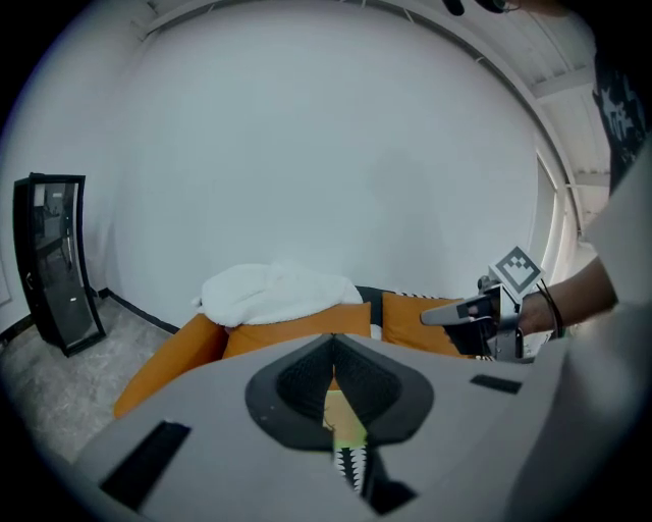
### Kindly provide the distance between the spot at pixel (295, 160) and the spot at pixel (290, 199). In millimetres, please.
167 millimeters.

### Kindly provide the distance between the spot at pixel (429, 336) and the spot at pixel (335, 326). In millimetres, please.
425 millimeters.

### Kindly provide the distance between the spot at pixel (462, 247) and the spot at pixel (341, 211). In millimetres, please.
723 millimeters.

